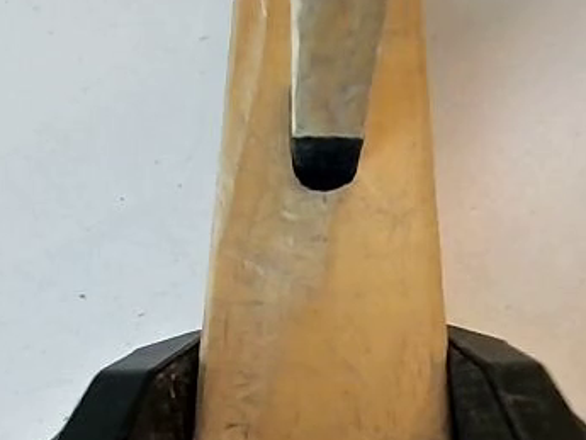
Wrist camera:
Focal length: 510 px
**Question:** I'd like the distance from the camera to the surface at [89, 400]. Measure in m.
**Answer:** It's 0.065 m away.

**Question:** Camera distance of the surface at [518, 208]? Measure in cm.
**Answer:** Roughly 12.2 cm from the viewpoint.

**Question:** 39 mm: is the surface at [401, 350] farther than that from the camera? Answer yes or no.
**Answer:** yes

